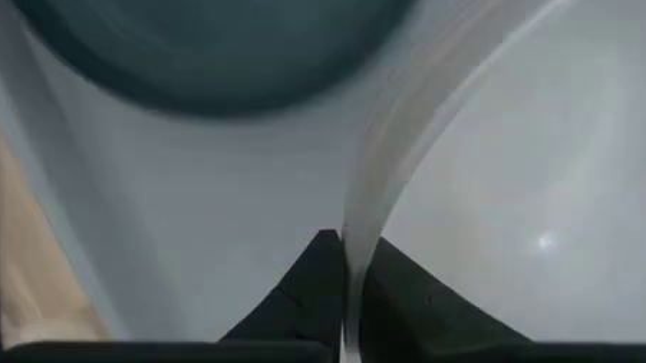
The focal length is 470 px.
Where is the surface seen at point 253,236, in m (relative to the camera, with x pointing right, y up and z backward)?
(-0.039, -0.030, -0.259)

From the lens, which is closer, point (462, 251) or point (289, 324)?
point (289, 324)

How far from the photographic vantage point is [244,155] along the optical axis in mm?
246

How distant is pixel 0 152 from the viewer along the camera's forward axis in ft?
0.733

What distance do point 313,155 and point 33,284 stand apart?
0.168 m

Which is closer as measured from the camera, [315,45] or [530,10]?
[530,10]

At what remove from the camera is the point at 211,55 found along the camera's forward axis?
21.2 cm

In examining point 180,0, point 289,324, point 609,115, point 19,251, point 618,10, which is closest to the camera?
point 289,324

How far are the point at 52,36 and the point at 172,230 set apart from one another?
0.112m

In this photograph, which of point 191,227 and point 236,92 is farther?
point 191,227

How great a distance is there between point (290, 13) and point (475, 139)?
13.0cm

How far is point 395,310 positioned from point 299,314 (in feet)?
0.047

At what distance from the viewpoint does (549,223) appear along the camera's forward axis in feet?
0.457

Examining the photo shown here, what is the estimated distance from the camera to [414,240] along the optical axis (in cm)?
12.4

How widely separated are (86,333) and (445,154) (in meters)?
0.237

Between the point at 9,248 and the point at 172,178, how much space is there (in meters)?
0.095

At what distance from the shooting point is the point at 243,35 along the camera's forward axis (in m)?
0.214

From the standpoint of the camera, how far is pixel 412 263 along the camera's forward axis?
0.086 meters

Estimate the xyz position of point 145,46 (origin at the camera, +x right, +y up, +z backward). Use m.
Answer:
(-0.081, 0.062, -0.207)

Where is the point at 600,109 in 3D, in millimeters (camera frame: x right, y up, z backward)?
(72, 19, -124)

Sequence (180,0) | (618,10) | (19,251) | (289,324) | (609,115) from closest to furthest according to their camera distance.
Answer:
(289,324)
(618,10)
(609,115)
(180,0)
(19,251)

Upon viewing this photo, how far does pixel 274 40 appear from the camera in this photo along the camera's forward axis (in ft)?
0.711

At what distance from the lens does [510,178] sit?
0.428ft
